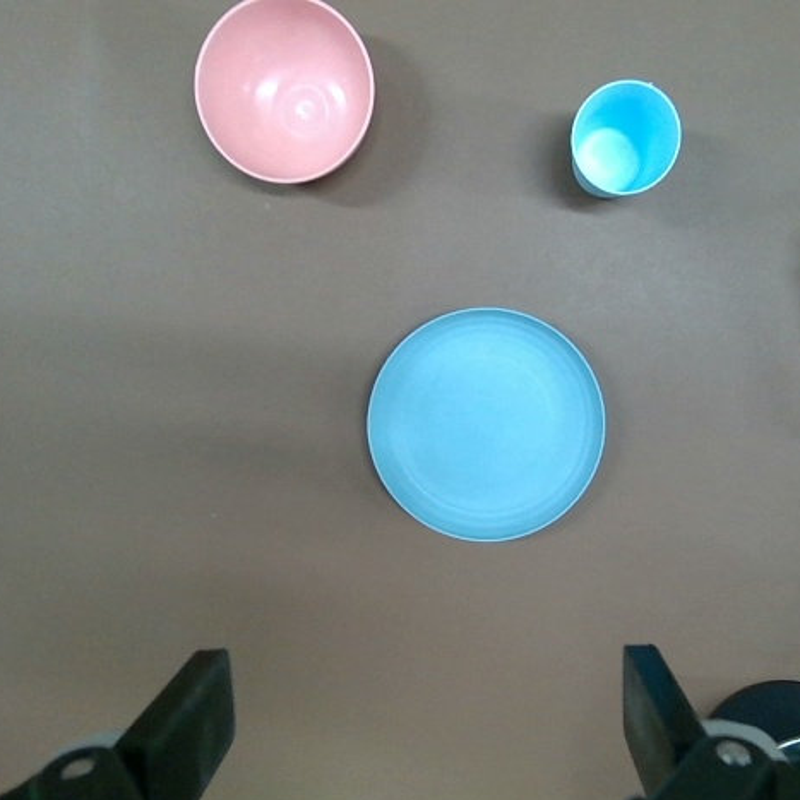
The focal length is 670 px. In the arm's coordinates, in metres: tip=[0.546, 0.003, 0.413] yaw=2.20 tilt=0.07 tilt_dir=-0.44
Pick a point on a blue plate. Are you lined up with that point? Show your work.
Blue plate: pixel (487, 418)
Going straight down, the gripper lands at: (484, 412)
Gap right in the picture: about 0.003 m
Gap up in the picture: about -0.006 m
Picture right, in the arm's axes = (cos(yaw), sin(yaw)) = (cos(2.20), sin(2.20)) = (-0.589, 0.808)
Picture up, in the arm's axes = (-sin(yaw), cos(yaw)) = (-0.808, -0.589)
Move = gap right * picture right + gap up * picture up = 0.003 * (-0.589, 0.808) + (-0.006) * (-0.808, -0.589) = (0.003, 0.006) m
Target = tip + move = (0.546, 0.003) + (0.003, 0.006) = (0.549, 0.009) m
Distance to move = sqrt(0.003^2 + 0.006^2) = 0.007 m
Lined up (within 0.02 m)? 0.007 < 0.02, so yes
